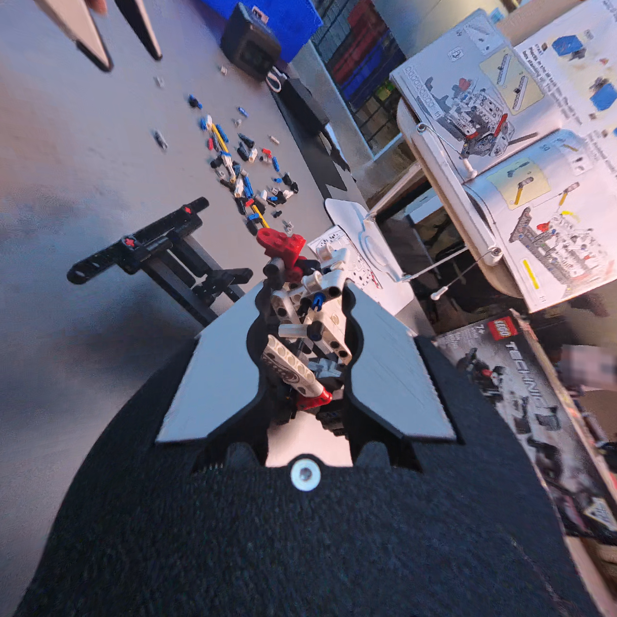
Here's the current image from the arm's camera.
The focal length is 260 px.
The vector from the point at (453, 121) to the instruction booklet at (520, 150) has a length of 90 millimetres.
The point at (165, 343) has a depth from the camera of 175 millimetres.
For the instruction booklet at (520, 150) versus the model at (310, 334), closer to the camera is the model.
